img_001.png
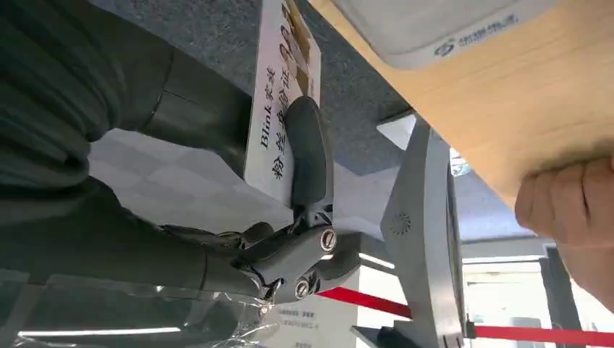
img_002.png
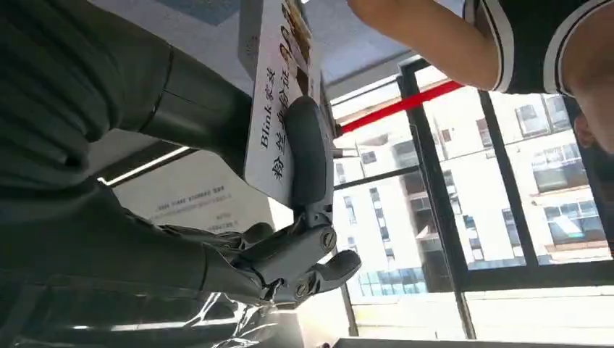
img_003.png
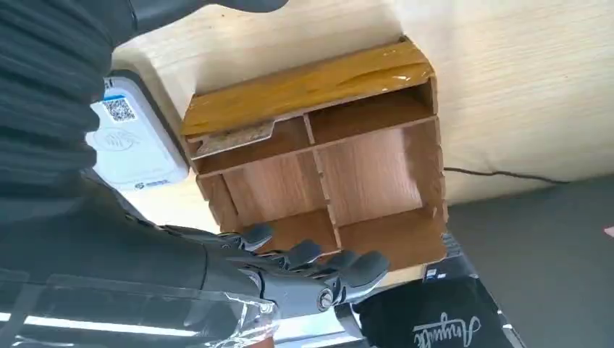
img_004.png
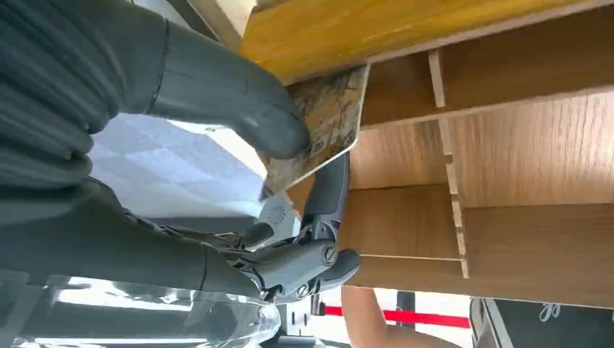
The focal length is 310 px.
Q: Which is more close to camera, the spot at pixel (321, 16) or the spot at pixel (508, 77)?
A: spot at pixel (508, 77)
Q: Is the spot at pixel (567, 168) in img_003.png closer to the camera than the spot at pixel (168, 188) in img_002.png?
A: Yep
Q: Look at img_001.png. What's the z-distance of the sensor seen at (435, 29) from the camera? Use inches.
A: 5.7
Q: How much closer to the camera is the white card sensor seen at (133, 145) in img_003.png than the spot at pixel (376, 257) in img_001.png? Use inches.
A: 121.8
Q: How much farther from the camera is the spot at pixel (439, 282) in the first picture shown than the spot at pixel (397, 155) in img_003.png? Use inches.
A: 32.8
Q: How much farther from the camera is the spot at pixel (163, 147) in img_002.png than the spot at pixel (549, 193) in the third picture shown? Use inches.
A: 139.5
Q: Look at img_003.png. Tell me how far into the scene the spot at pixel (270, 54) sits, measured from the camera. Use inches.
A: 11.1
